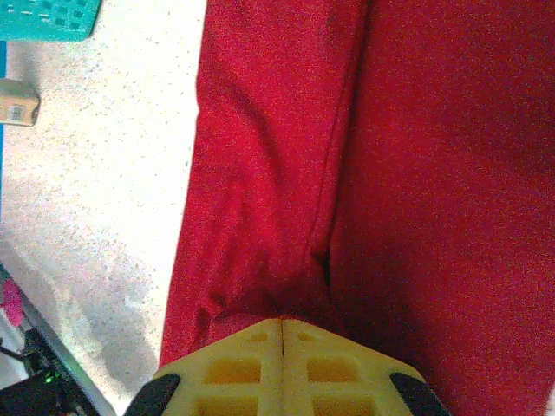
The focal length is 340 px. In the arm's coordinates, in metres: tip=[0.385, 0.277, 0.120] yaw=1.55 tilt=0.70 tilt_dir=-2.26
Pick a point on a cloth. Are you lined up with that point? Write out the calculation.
Cloth: at (370, 199)
Going straight down, the gripper lands at: (385, 271)
Error right in the picture: about -0.007 m
Error up in the picture: about 0.036 m
Picture right, in the arm's axes = (cos(yaw), sin(yaw)) = (cos(1.55), sin(1.55)) = (0.021, 1.000)
Picture up, in the arm's axes = (-sin(yaw), cos(yaw)) = (-1.000, 0.021)
Move = error right * picture right + error up * picture up = -0.007 * (0.021, 1.000) + 0.036 * (-1.000, 0.021) = (-0.036, -0.006) m
New position = tip + move = (0.385, 0.277) + (-0.036, -0.006) = (0.349, 0.271) m
Length of the move = sqrt((-0.036)^2 + (-0.006)^2) = 0.036 m
Lined up (within 0.02 m)? 0.036 >= 0.02, so no
